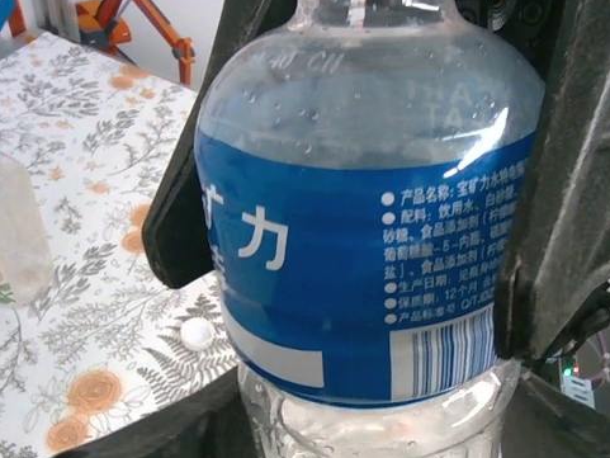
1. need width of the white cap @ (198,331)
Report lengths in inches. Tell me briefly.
Roughly 1.2 inches.
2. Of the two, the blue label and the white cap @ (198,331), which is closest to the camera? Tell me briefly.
That's the blue label.
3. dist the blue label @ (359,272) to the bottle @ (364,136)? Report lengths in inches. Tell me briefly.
I'd say 0.7 inches.
